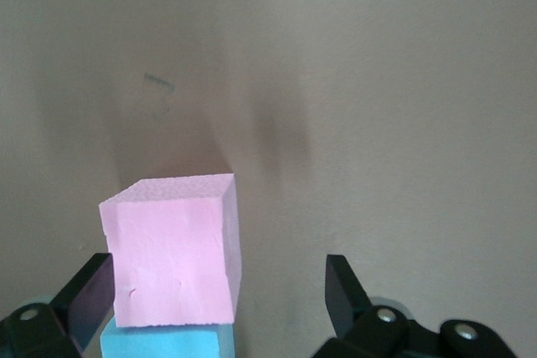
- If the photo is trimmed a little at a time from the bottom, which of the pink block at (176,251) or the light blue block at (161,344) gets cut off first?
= the light blue block
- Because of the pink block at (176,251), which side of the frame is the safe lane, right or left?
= right
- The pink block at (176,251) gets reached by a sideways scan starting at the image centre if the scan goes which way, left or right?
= left
